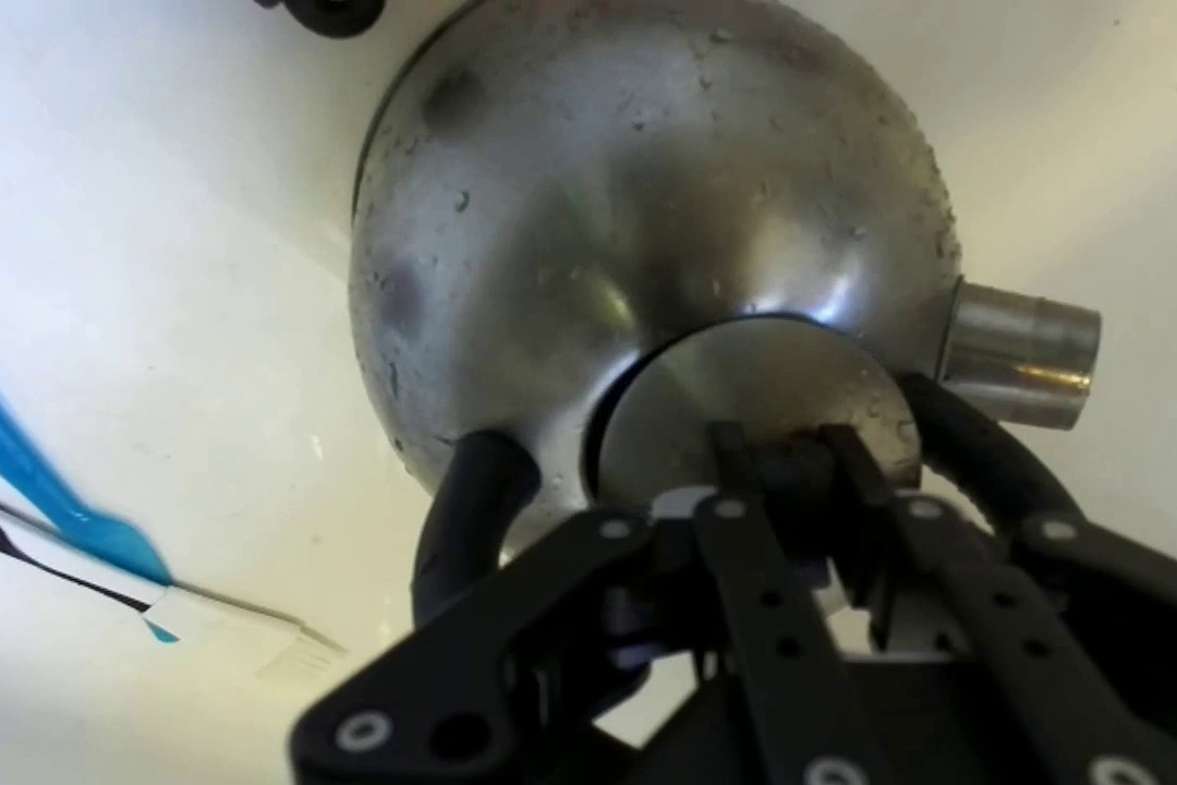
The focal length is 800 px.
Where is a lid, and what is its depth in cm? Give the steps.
Position in the image: (747, 375)
Edge pixels: (610, 417), (903, 397)
Apparent size = √((903 − 610)² + (417 − 397)²) = 294 px
Actual size ≈ 5.8 cm
Distance from the camera = focal length × actual size ÷ apparent size = 800 × 5.8 ÷ 294 = 15.8 cm
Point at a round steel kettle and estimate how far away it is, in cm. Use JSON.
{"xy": [627, 196], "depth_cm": 15.6}
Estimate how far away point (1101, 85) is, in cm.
30.8
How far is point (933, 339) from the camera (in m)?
0.184
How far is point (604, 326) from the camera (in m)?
0.157
